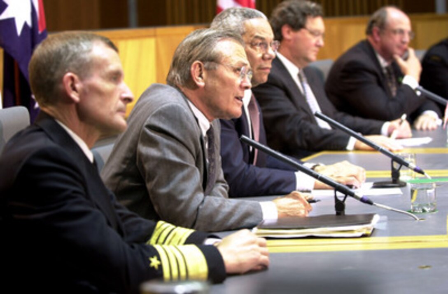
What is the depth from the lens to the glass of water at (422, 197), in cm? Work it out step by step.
Edges: (422, 182), (422, 213)
Actual size parallel to the image plane: about 9.7 cm
Size in pixels = 213 - 182 = 31 px
Focal length: about 1290 px
Depth = focal length * actual size / size in pixels = 1290 * 9.7 / 31 = 403.6 cm
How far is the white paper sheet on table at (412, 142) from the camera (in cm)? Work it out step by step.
Edges: (396, 142), (432, 138)
Actual size parallel to the image plane: about 19.5 cm
Size in pixels = sqrt((432 - 396)^2 + (142 - 138)^2) = 36 px
Depth = focal length * actual size / size in pixels = 1290 * 19.5 / 36 = 698.8 cm
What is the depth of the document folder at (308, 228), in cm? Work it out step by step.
Edges: (254, 227), (375, 226)
Actual size parallel to the image plane: about 33.6 cm
Size in pixels = sqrt((375 - 254)^2 + (227 - 226)^2) = 121 px
Depth = focal length * actual size / size in pixels = 1290 * 33.6 / 121 = 358.2 cm
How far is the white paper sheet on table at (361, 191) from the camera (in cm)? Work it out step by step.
Edges: (311, 191), (402, 190)
Actual size parallel to the image plane: about 32.9 cm
Size in pixels = sqrt((402 - 311)^2 + (191 - 190)^2) = 91 px
Depth = focal length * actual size / size in pixels = 1290 * 32.9 / 91 = 466.4 cm
